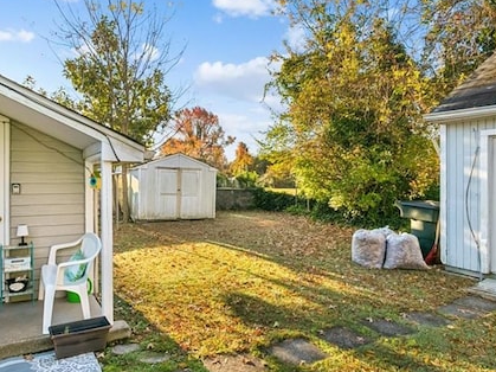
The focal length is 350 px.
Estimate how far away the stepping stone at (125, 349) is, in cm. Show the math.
Edges: (110, 350), (140, 347)
True size ≈ 27.3 cm
Apparent size = √((140 − 110)² + (350 − 347)²) = 30 px
Depth = focal length × true size / apparent size = 350 × 27.3 / 30 = 318.5 cm
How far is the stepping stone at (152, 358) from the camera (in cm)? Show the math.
Edges: (138, 358), (169, 358)
True size ≈ 27.4 cm
Apparent size = 169 − 138 = 31 px
Depth = focal length × true size / apparent size = 350 × 27.4 / 31 = 309.4 cm
